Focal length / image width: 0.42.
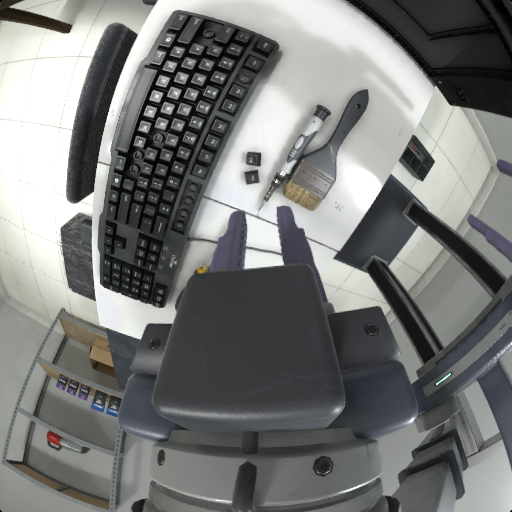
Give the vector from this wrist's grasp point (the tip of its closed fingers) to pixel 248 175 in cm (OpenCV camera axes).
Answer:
(-1.4, -7.0, 8.9)

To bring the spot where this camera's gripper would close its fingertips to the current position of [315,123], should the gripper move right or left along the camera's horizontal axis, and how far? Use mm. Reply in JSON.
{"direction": "right", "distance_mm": 65}

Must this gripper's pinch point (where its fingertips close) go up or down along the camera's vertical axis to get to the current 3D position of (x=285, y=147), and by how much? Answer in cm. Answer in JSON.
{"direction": "up", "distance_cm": 10.6}

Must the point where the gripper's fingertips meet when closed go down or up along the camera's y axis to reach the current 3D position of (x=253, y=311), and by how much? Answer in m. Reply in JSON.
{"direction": "down", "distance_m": 0.040}

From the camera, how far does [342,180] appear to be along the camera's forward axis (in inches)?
10.81

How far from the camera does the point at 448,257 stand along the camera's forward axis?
4.206ft

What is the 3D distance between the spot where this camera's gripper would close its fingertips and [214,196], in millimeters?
136

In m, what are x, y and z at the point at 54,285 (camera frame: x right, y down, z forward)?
(-1.729, 0.253, 1.283)

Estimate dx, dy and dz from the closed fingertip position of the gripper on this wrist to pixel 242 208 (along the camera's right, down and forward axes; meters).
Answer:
(-0.023, -0.035, 0.125)

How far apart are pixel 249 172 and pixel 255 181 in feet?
0.045

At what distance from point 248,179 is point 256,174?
0.46 inches

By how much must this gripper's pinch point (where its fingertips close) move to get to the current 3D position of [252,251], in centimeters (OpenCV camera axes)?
(-1.0, 2.3, 16.7)

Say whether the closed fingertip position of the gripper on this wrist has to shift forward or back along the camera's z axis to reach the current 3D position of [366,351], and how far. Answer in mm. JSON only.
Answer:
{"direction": "back", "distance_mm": 116}

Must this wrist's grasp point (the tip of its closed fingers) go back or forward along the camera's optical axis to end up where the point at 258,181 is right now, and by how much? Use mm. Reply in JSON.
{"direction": "forward", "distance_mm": 94}

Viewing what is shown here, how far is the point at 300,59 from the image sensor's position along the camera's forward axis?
0.179 meters

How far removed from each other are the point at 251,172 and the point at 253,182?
0.51 inches

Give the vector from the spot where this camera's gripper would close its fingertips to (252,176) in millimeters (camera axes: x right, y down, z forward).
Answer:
(-9, -69, 90)

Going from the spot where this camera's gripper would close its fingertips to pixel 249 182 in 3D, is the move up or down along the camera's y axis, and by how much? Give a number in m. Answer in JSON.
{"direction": "up", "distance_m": 0.062}

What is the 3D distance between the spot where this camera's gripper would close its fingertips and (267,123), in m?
0.144

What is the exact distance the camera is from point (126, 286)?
1.067 feet
